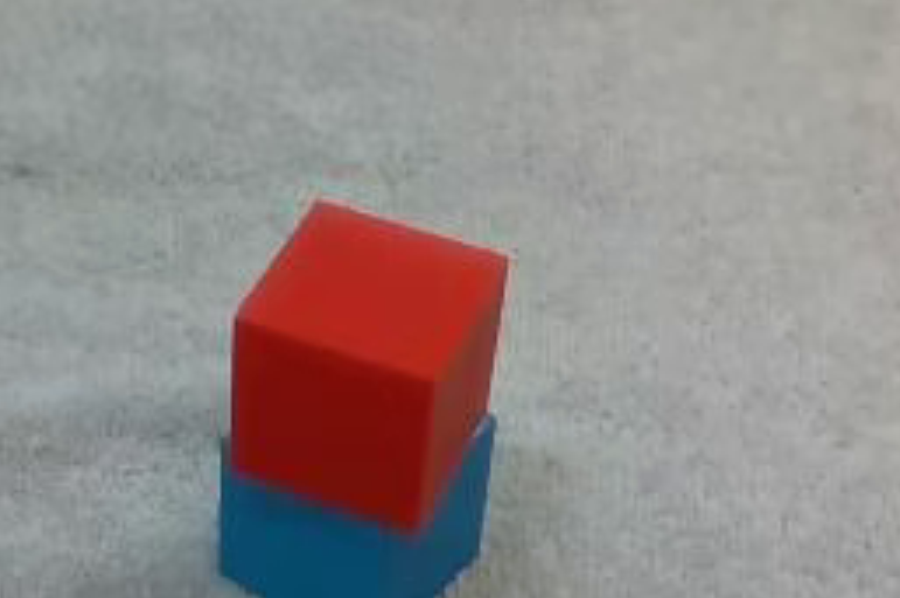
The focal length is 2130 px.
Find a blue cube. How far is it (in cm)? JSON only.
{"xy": [344, 575], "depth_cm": 42.4}
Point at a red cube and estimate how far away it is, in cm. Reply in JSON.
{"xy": [369, 323], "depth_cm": 38.7}
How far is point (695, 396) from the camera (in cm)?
49.0
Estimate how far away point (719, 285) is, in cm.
51.8
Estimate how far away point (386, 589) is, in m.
0.422
